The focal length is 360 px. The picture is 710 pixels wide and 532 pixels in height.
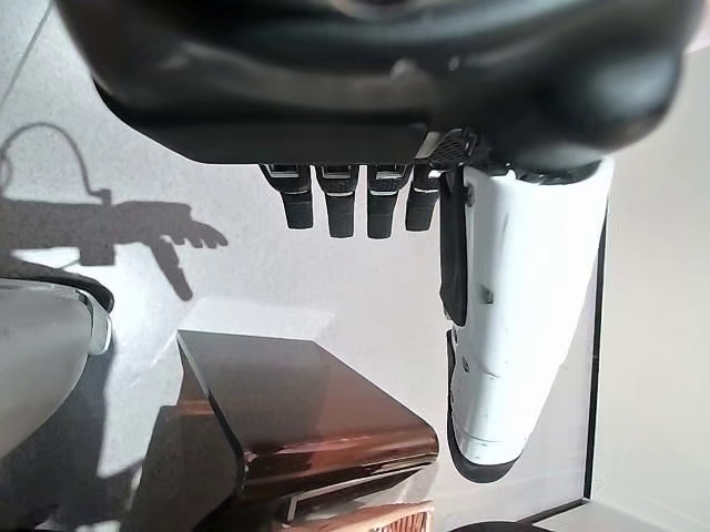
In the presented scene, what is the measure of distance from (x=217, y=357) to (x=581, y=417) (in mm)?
1750

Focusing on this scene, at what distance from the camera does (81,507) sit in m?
0.587

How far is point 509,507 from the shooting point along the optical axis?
133.9cm

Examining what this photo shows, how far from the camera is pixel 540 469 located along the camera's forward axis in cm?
146.6

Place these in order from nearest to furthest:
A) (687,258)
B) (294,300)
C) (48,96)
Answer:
(48,96), (294,300), (687,258)

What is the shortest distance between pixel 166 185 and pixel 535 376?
69.4 centimetres

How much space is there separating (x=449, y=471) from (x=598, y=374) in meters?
1.053

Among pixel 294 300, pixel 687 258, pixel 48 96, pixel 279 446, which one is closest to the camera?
pixel 279 446

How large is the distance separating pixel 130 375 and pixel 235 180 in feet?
1.291

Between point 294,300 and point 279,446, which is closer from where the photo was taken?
point 279,446

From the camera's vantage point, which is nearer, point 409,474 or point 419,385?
point 409,474

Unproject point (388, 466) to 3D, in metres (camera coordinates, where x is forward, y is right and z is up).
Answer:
(0.461, 0.037, -0.257)

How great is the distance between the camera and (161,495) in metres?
0.655

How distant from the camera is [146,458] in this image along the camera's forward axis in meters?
0.640

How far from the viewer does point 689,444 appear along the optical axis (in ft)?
4.617

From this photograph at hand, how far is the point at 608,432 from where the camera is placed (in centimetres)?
166.7

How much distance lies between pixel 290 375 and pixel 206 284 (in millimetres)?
251

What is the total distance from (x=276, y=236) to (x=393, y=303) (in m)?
0.368

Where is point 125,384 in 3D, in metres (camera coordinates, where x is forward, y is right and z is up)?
(0.618, -0.395, -0.204)

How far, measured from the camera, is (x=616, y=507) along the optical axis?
1601mm

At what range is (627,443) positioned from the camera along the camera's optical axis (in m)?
1.595

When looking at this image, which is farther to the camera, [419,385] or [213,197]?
[419,385]

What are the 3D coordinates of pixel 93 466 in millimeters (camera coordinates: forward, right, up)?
(596, -433, -330)
